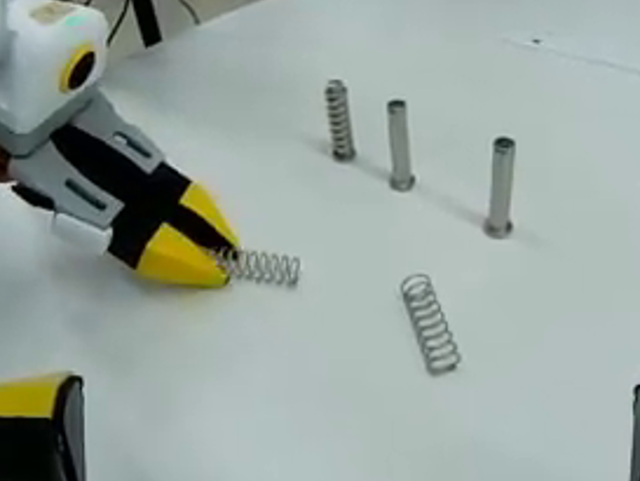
Determine whether the spot at pixel (x=380, y=463) is located at a distance greater than 0.13 metres from the camera.
yes

the spot at pixel (x=151, y=144) vs the spot at pixel (x=467, y=360), which is further away
spot at pixel (x=151, y=144)

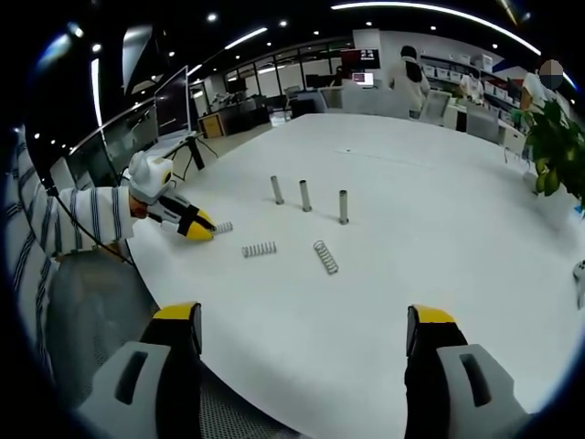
Determine whether the spot at pixel (x=281, y=299) is located at a distance greater than 0.13 metres from the camera.
yes

the spot at pixel (x=234, y=234) vs the spot at pixel (x=352, y=241), which is further away
spot at pixel (x=234, y=234)

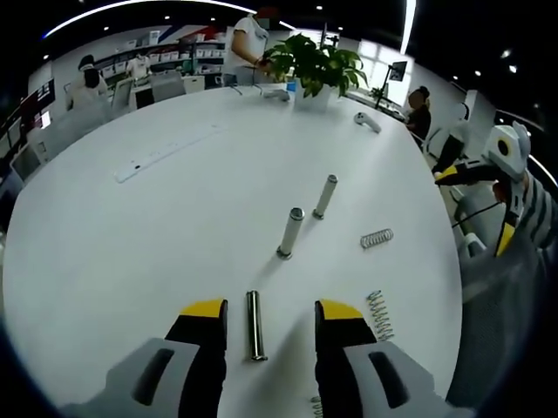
Determine whether the spot at pixel (x=339, y=156) is located at a distance greater than 0.89 metres from the camera.
no

the spot at pixel (x=320, y=104) vs the spot at pixel (x=419, y=204), which is further away
spot at pixel (x=320, y=104)

